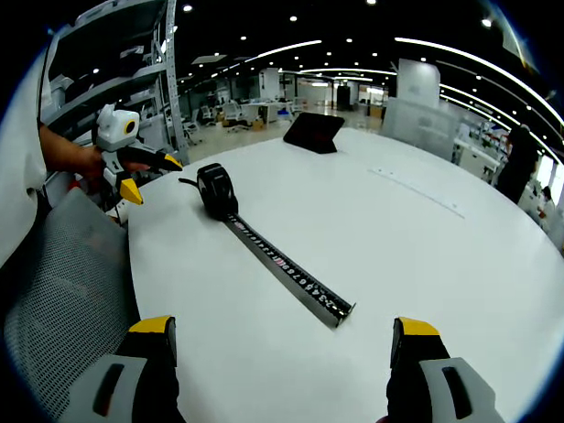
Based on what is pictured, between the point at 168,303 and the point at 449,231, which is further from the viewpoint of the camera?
the point at 449,231

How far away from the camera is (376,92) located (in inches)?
181.65

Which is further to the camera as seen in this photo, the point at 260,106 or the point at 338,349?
the point at 260,106

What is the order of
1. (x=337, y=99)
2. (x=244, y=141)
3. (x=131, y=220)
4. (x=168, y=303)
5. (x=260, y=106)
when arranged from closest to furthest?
(x=168, y=303), (x=131, y=220), (x=244, y=141), (x=260, y=106), (x=337, y=99)

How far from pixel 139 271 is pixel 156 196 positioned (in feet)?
0.86

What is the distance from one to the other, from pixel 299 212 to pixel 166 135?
1.22m

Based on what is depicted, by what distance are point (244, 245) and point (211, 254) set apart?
50mm

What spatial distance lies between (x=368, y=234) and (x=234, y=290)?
204 millimetres

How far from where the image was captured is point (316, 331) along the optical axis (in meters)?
0.16

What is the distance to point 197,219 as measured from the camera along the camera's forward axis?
327 millimetres

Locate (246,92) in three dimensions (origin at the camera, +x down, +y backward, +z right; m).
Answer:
(-3.952, -5.505, -1.169)

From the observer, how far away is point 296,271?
21.5 cm

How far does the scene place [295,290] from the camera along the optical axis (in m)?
0.20

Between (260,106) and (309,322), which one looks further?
(260,106)

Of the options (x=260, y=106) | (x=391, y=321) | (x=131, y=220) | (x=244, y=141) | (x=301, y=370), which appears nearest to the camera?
(x=301, y=370)

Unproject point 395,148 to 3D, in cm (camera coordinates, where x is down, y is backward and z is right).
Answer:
(-26.0, -65.5, 45.5)

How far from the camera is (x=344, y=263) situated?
23.2 cm

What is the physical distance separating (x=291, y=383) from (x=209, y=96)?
6.62 m

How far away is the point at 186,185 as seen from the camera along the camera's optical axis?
1.482ft

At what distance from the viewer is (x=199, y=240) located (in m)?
0.28

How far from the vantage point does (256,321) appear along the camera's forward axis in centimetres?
17.4

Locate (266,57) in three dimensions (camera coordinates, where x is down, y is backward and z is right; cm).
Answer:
(-488.7, -467.6, -49.0)

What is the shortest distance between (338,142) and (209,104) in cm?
595.7
